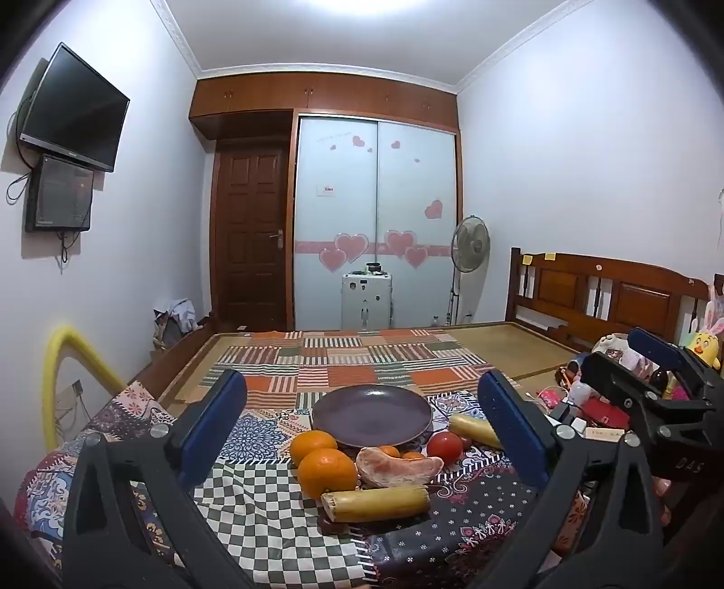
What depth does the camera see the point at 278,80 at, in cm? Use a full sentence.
The distance between the lens and the point at 278,80 is 189.3 centimetres.
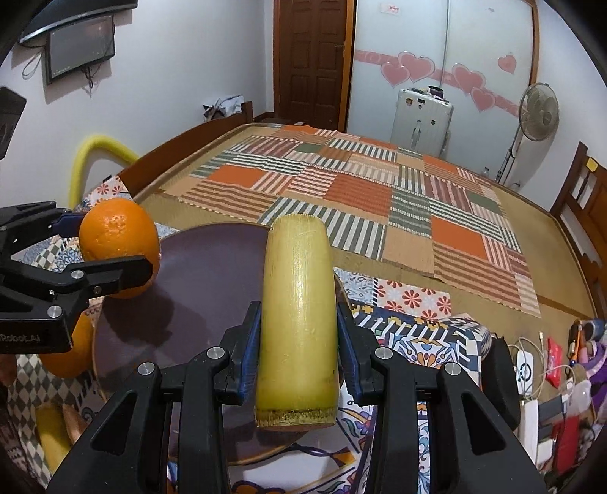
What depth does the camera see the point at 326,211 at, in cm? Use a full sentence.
The distance between the lens and the point at 326,211 is 57.4 centimetres.
